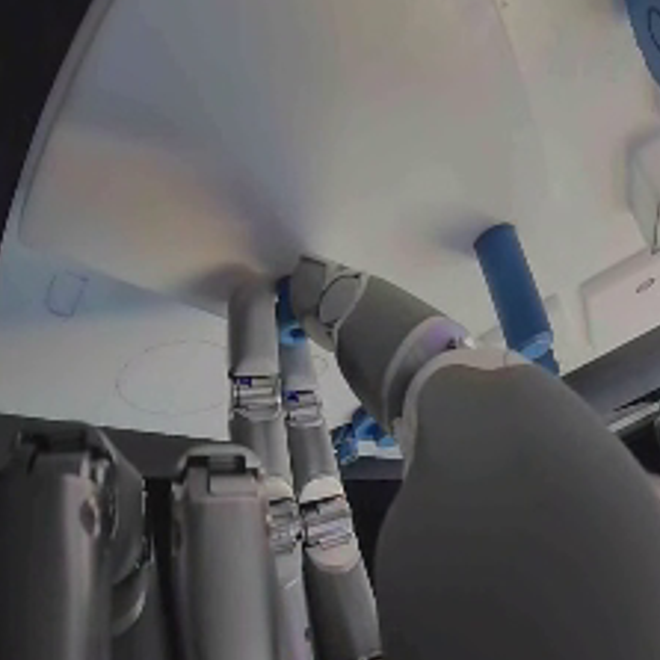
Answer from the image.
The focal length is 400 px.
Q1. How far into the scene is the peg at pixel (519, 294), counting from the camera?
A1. 11.8 centimeters

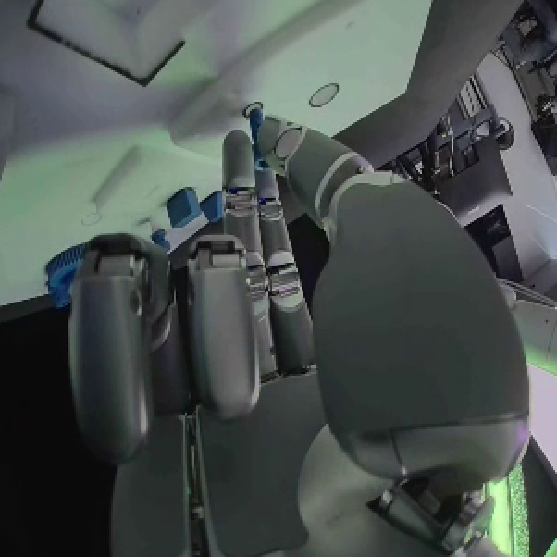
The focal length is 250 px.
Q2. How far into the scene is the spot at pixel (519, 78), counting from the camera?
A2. 150.1 centimeters

